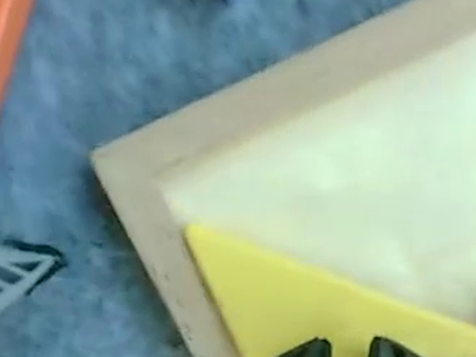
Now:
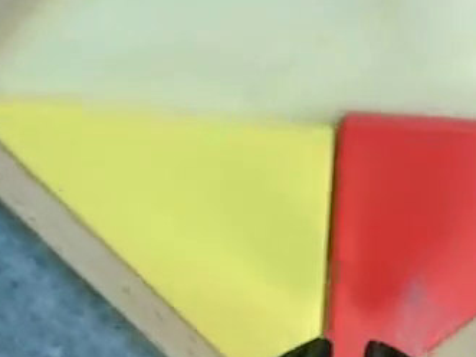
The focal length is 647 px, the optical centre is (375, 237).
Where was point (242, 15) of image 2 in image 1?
[435, 193]
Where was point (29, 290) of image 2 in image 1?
out of view
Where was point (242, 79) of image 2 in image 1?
[417, 247]
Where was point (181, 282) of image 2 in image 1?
out of view
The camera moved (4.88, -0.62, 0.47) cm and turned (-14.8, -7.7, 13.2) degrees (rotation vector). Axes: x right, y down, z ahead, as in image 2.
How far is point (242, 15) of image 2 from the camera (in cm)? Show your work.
Match in image 1: (435, 193)
Lens distortion: small
With the camera's turn undone = (435, 193) rotated by (14.8, 7.7, -13.2) degrees = (497, -8)
Parallax in x = 497 - 242 = 255 px
Pixels from centre = 497 - 375 = 122 px
Depth = (focal length * move right - pixels from centre * move ahead) / parallax = (647 * 4.88 - 122 * 0.47) / 255 = (3157.36 - 57.34) / 255 = 3100.02 / 255 = 12.2 cm
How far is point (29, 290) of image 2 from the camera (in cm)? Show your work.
Match in image 1: out of view, so can't triangulate
Depth by eye ≈ 14.2 cm
